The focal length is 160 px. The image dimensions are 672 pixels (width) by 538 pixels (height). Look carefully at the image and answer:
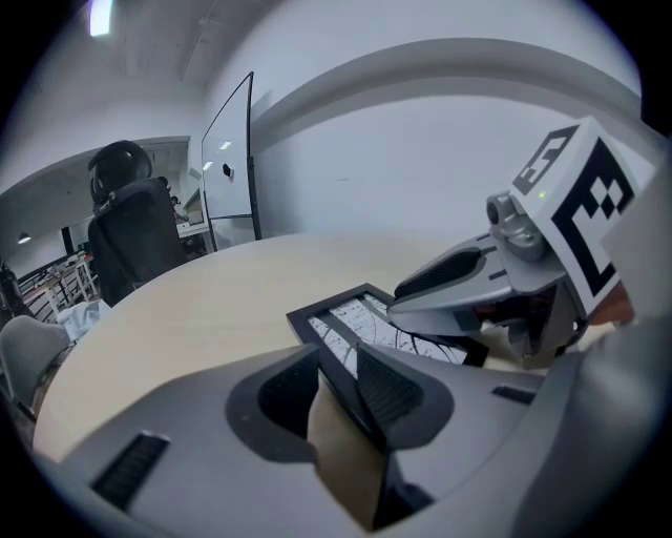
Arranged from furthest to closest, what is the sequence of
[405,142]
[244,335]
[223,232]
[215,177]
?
[223,232], [215,177], [405,142], [244,335]

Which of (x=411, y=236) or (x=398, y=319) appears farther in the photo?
(x=411, y=236)

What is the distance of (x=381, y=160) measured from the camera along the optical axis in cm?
60.1

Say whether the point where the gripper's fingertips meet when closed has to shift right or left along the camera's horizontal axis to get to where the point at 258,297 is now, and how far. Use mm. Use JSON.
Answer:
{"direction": "left", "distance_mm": 121}

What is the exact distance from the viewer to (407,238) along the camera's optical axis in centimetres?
54.1

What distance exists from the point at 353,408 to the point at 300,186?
1090 mm

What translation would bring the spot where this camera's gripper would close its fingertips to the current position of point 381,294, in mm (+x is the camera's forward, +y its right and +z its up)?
(66, 44, 24)

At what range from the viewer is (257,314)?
0.18 m

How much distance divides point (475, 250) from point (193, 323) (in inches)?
12.31

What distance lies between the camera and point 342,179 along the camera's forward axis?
0.75 meters

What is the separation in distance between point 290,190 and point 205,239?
2476 millimetres

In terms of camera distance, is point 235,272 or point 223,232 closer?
point 235,272

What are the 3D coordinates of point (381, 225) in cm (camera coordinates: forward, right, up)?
(71.0, 21.4, 20.6)

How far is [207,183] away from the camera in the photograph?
1.32 meters

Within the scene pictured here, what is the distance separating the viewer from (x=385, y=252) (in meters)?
0.39

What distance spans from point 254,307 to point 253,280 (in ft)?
0.30

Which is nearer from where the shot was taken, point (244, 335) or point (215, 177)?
point (244, 335)

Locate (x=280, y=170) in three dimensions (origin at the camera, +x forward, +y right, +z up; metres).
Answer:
(1.007, -0.399, 0.717)

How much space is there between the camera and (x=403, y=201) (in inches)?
24.05

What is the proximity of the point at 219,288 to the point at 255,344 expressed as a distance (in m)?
0.17

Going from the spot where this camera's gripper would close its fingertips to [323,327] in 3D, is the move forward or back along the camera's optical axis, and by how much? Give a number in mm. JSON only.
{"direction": "forward", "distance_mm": 29}

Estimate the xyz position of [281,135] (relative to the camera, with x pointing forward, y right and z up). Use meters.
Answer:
(0.890, -0.381, 0.952)

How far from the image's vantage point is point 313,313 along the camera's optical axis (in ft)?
0.50

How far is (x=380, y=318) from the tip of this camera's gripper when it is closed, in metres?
0.05

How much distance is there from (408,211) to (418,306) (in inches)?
24.77

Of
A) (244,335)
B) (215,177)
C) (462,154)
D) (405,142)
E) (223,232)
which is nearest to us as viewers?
(244,335)

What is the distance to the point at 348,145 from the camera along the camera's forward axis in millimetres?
663
